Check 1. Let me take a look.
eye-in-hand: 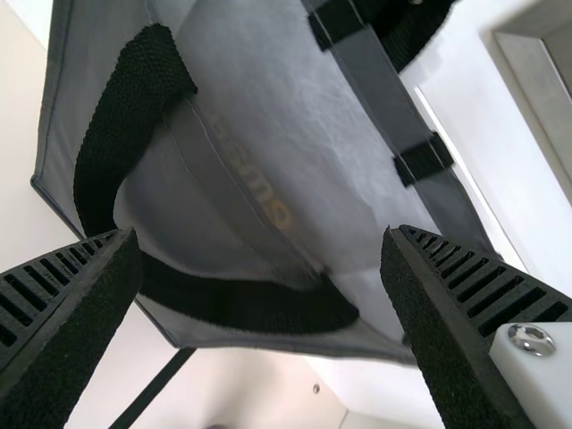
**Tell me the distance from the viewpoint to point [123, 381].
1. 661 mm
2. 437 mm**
2.

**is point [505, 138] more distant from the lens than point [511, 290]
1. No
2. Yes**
2.

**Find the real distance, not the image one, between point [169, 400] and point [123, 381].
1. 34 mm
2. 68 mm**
2.

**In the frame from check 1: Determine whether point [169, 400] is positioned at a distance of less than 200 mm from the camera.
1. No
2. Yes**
1.

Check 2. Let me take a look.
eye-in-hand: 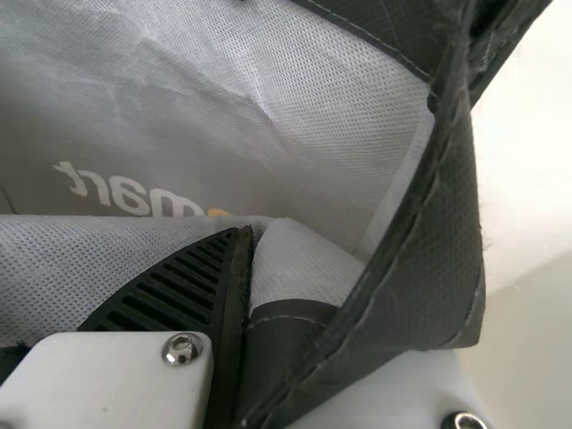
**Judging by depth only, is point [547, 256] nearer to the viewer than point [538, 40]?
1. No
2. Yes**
1.

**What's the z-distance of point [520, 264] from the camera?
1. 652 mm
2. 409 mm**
2.

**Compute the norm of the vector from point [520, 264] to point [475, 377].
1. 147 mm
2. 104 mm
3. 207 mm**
1.

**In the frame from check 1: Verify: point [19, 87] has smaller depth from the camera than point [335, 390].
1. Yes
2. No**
1.

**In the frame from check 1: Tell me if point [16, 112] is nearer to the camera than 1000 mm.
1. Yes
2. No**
1.

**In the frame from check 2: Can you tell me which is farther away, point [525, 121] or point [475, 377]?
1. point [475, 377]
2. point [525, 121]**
1.

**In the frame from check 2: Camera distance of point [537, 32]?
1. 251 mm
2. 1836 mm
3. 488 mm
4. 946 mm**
1.

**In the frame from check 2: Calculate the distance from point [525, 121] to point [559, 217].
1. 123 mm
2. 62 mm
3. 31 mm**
1.

